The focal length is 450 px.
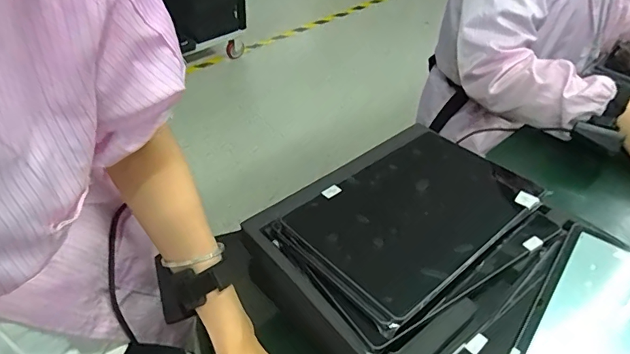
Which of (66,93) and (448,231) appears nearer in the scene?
(66,93)

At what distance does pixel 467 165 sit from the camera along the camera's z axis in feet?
1.782

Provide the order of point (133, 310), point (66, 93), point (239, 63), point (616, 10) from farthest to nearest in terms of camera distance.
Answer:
point (239, 63) > point (616, 10) > point (133, 310) > point (66, 93)

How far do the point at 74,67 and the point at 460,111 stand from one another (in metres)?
0.901

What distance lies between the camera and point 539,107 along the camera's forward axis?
733 mm

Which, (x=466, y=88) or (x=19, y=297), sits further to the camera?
(x=466, y=88)

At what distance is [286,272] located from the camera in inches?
17.65

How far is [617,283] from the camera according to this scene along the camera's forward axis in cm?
45.4

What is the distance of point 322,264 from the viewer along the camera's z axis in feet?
1.437

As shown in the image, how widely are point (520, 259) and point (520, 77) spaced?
0.405m

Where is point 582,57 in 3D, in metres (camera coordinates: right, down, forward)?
(0.539, -0.241, 0.917)

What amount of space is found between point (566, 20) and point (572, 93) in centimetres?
23.2

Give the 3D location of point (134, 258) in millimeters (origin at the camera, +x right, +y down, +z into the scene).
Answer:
(-180, 81, 453)

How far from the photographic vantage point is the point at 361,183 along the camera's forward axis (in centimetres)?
52.2

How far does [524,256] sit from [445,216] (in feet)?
0.284

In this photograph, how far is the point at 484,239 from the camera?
44.8 cm

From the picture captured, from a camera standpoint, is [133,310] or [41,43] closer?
[41,43]

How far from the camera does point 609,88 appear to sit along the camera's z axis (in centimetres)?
70.9

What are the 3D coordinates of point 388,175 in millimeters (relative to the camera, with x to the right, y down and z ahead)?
(87, -2, 536)

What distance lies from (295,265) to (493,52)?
53.9cm

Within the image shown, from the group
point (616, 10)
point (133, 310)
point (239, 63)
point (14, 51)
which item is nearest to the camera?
point (14, 51)

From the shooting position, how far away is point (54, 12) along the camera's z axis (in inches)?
8.66

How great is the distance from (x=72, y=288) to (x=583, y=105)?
0.729 metres
